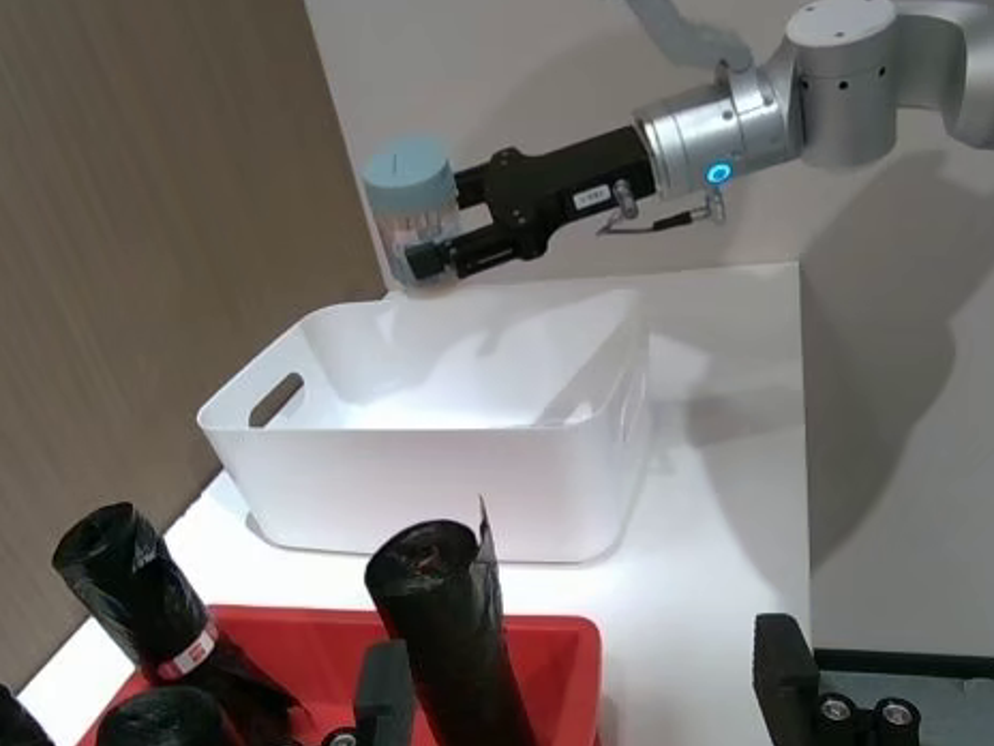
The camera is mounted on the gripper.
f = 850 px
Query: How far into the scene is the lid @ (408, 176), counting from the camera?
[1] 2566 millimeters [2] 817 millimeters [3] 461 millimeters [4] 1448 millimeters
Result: [3] 461 millimeters
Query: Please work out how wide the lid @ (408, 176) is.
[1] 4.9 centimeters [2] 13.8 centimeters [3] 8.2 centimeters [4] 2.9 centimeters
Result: [1] 4.9 centimeters
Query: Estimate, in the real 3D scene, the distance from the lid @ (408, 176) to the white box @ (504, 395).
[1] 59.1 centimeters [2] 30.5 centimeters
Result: [2] 30.5 centimeters
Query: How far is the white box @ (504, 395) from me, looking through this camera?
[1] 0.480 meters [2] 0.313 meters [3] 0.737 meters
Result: [3] 0.737 meters
